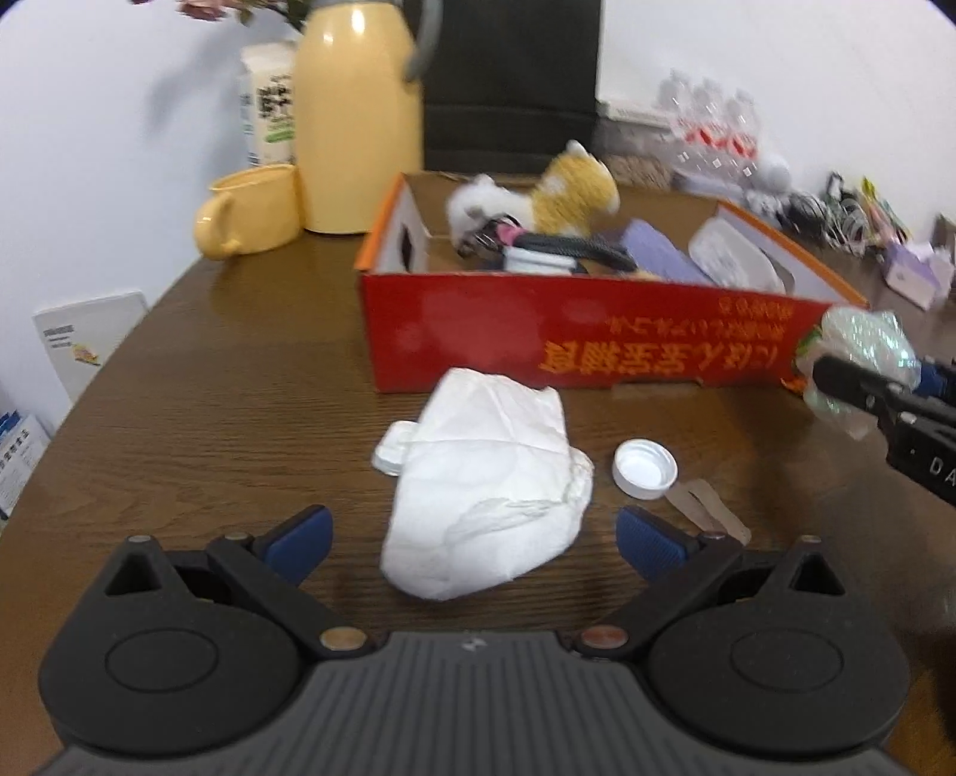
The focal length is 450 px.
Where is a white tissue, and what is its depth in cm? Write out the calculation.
Position in the image: (493, 496)
Endpoints: (401, 472), (582, 515)
Size in pixels = sqrt((582 - 401)**2 + (515 - 472)**2) = 186 px
True size ~ 7.4 cm
Distance = focal length * true size / size in pixels = 450 * 7.4 / 186 = 17.9 cm
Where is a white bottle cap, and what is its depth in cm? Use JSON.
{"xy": [645, 467], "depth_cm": 19.1}
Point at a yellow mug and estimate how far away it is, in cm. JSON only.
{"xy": [254, 213], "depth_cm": 37.6}
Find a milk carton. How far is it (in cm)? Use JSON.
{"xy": [267, 79], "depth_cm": 36.8}
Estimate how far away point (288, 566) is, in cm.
10.5
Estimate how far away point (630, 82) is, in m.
0.53
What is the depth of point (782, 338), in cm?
22.3
